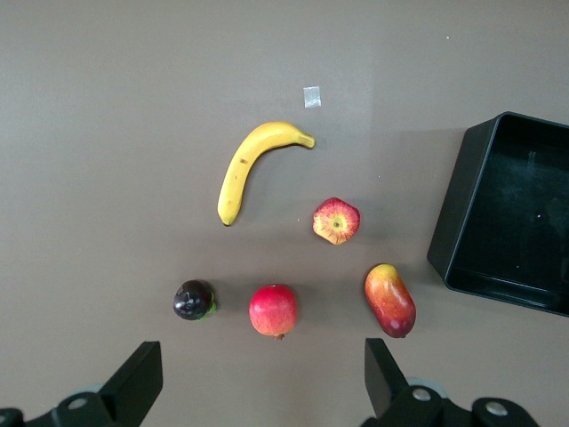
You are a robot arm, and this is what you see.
Query: Quick one: is the small red apple at column 336, row 218 under 30 mm wide? Reply YES or NO.
Result: NO
Query: How wide should I open the fingers to get around the small dark fruit at column 194, row 298 in millimeters?
Result: Roughly 64 mm
Query: So how far away from us is the banana in this picture in millimeters?
Result: Roughly 502 mm
Query: How far into the scene is the small red apple at column 336, row 218, counting from the camera in millimeters?
Result: Roughly 490 mm
